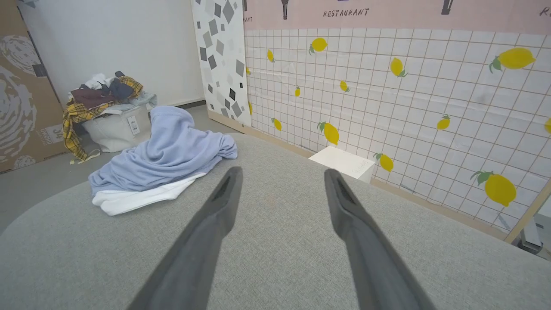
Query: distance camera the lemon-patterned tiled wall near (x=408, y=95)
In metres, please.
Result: 0.704 metres
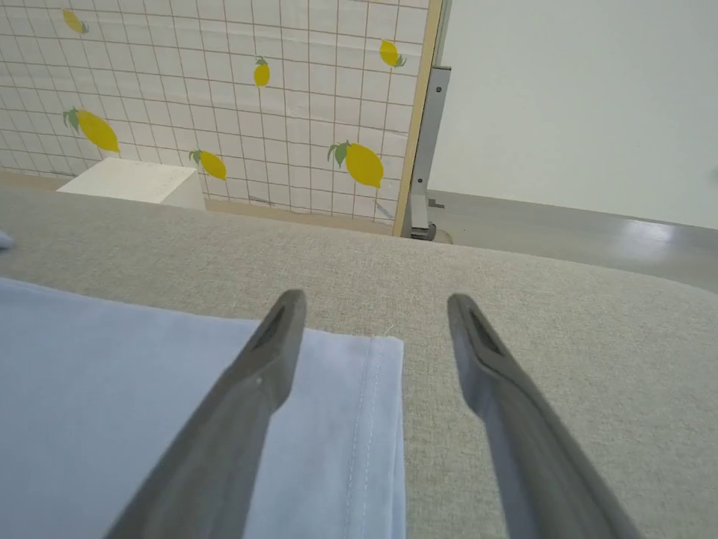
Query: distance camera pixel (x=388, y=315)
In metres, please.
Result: 0.234 metres
